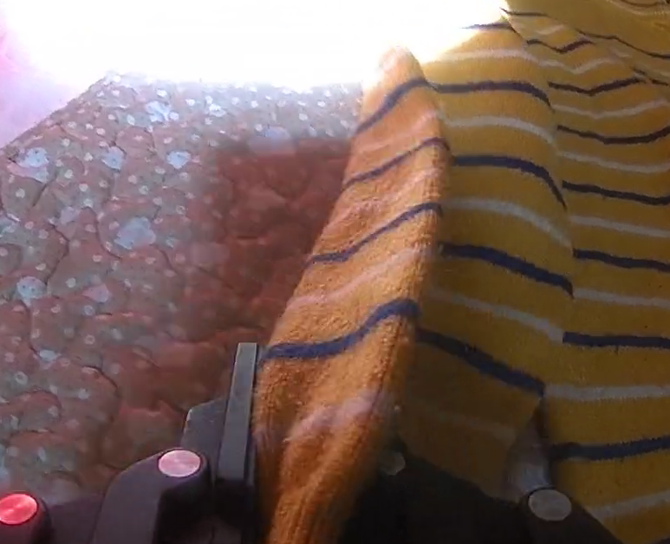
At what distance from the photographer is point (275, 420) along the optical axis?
0.10 meters

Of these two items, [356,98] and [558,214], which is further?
[356,98]

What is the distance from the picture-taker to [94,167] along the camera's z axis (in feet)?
0.62

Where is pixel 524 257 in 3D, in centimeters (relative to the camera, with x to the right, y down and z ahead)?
(6.6, -0.4, 17.7)

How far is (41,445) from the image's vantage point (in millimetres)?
127

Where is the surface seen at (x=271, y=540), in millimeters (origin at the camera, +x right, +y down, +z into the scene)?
(-9, 44, 78)

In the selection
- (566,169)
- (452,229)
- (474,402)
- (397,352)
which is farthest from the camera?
(566,169)

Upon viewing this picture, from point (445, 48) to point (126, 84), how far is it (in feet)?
0.49

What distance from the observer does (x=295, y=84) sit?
9.28 inches

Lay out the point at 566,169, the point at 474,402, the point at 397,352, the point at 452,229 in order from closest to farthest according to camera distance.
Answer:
1. the point at 397,352
2. the point at 474,402
3. the point at 452,229
4. the point at 566,169

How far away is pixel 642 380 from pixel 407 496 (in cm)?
13.7

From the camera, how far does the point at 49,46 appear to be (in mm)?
234

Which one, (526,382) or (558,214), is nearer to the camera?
(526,382)

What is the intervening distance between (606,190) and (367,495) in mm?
205

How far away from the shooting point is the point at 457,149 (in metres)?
0.20

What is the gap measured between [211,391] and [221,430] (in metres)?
0.05

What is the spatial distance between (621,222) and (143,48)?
0.804ft

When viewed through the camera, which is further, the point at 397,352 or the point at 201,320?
the point at 201,320

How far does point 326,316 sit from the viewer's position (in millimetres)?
124

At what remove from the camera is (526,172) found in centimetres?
19.1

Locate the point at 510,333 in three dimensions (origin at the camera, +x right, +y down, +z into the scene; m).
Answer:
(0.057, 0.021, 0.165)

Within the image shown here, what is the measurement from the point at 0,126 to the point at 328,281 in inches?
6.96

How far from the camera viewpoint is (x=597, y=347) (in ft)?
0.58
